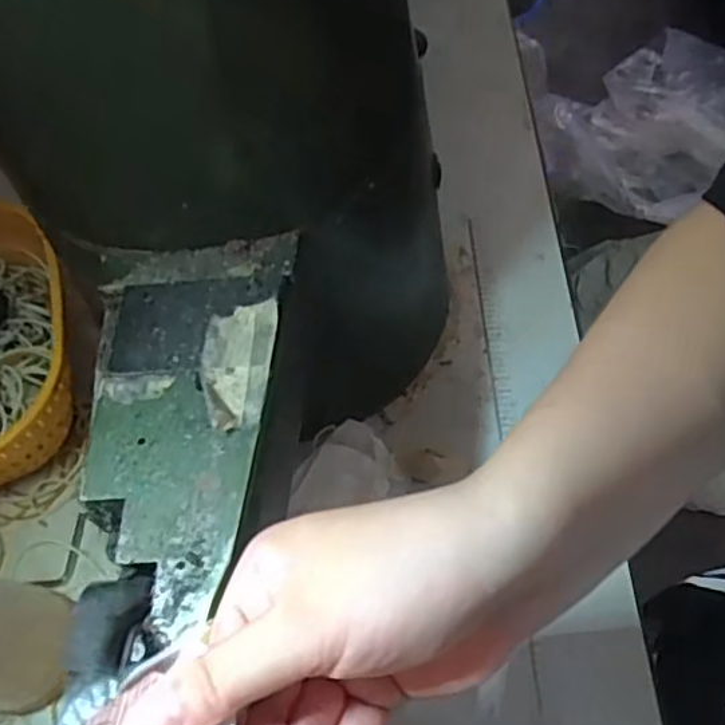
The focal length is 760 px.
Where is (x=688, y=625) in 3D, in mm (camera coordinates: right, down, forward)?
(211, 169, 468)

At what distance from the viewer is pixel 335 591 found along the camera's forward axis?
0.229 metres

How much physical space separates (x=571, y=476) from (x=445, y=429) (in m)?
0.248

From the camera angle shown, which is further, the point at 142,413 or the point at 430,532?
the point at 142,413

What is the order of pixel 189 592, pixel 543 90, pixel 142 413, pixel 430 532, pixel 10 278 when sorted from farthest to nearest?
1. pixel 543 90
2. pixel 10 278
3. pixel 142 413
4. pixel 189 592
5. pixel 430 532

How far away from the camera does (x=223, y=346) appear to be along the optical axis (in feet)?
1.050

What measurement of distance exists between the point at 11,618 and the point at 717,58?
155.7 cm

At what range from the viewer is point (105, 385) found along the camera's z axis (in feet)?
1.044

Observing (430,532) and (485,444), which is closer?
(430,532)

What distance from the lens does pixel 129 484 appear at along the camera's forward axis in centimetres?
29.6

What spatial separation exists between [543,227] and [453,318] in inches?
4.07

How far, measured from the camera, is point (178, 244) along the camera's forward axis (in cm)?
34.7

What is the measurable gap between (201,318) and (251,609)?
129mm

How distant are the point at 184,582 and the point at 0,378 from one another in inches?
10.95

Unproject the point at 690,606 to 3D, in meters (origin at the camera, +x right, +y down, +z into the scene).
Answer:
(0.215, 0.159, 0.474)

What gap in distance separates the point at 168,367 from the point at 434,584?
0.150 meters

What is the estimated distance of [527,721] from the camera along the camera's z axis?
0.394 metres

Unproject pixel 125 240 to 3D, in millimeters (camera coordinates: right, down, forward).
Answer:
(-104, -54, 352)

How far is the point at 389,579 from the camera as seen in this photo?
22.7 cm

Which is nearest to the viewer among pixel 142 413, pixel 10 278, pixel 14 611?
pixel 142 413

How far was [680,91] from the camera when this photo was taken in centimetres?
147.0

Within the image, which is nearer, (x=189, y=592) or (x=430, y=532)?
(x=430, y=532)

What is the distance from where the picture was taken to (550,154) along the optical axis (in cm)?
142.7
